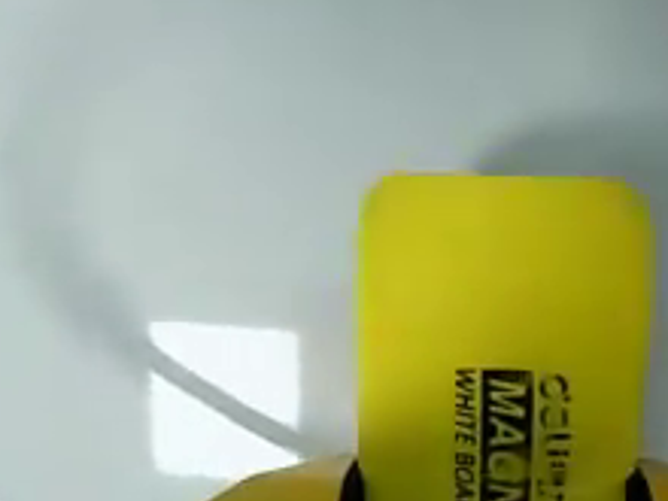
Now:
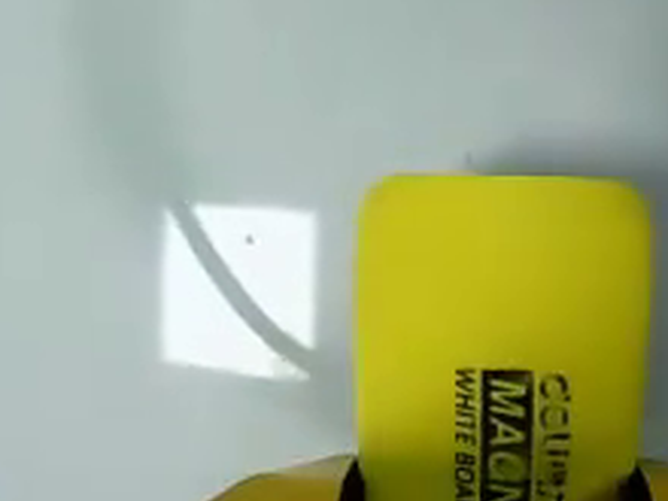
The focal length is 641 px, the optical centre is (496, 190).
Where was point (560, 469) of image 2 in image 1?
moved
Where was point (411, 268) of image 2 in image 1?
moved
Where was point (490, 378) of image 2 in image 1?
moved
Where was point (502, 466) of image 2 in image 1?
moved
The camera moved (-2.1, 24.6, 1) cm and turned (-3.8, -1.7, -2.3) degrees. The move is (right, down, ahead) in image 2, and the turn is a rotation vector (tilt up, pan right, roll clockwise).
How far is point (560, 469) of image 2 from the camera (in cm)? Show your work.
Match in image 1: it moved, so can't triangulate
Estimated depth ≈ 9.3 cm
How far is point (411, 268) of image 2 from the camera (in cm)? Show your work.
Match in image 1: it moved, so can't triangulate
Estimated depth ≈ 9.6 cm
